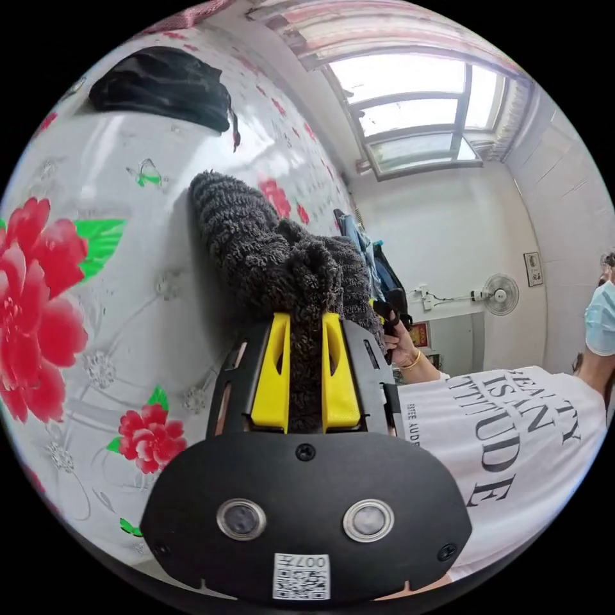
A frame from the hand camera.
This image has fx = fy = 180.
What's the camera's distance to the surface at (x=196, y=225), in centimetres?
22.0 cm
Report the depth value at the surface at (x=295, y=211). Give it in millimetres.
546 mm
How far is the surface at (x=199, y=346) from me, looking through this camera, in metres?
0.208 m
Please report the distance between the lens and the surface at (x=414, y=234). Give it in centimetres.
205.2 cm
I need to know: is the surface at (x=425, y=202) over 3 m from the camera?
No
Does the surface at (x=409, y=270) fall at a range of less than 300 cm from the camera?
Yes
